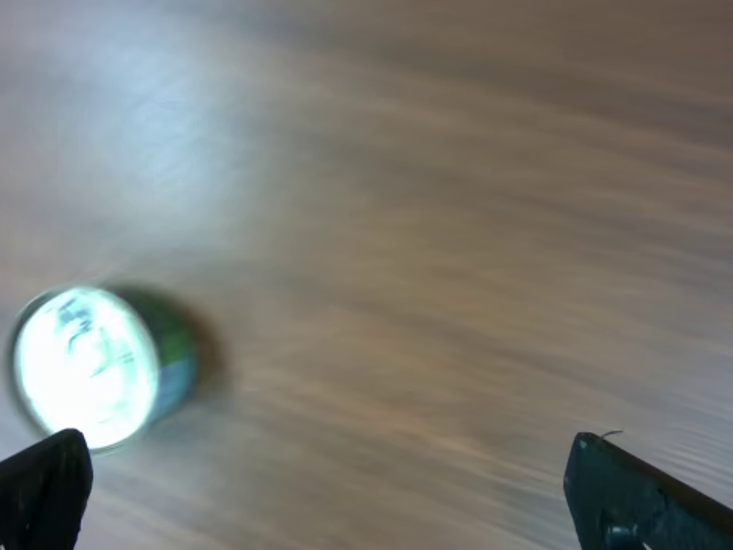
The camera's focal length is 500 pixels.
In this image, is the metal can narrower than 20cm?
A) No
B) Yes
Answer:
B
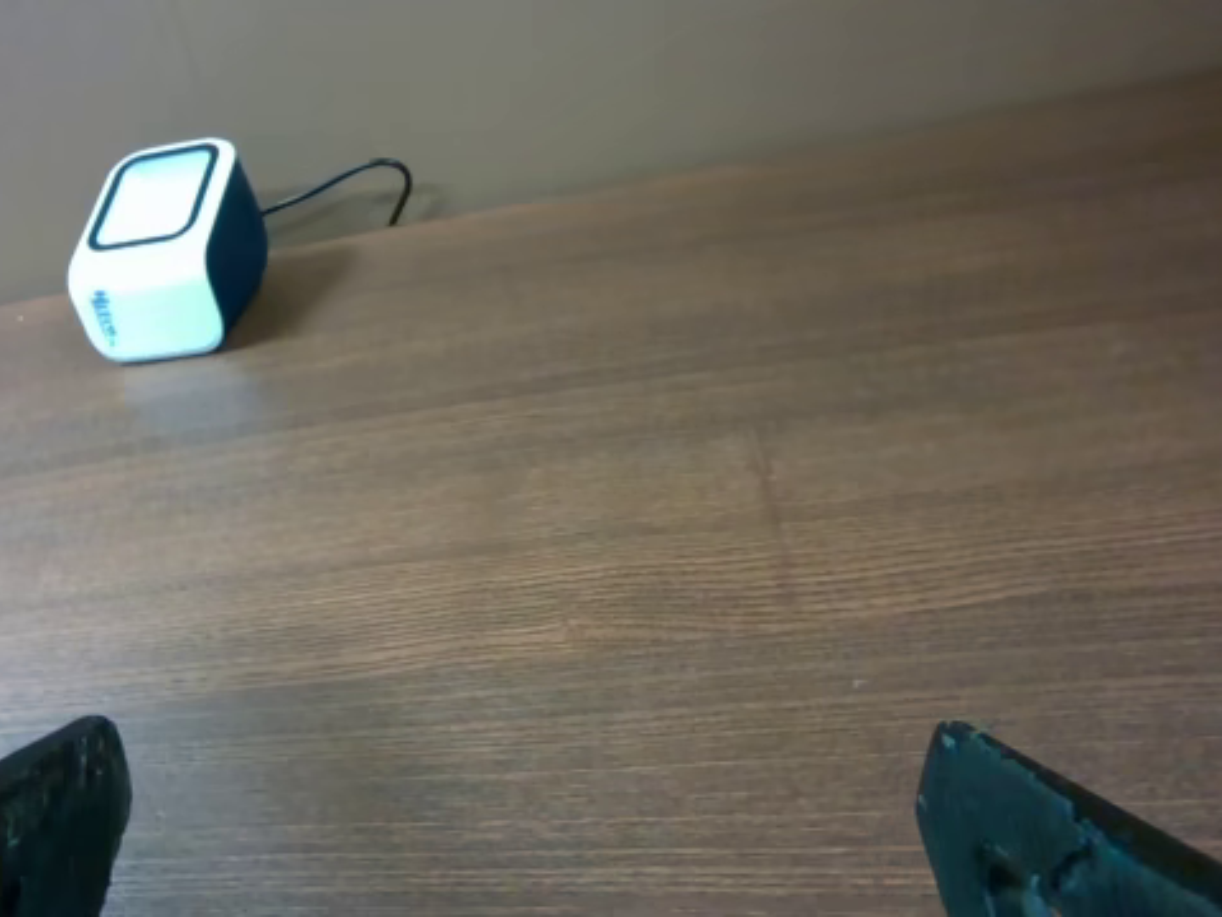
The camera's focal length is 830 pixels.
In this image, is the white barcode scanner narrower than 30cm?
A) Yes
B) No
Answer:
A
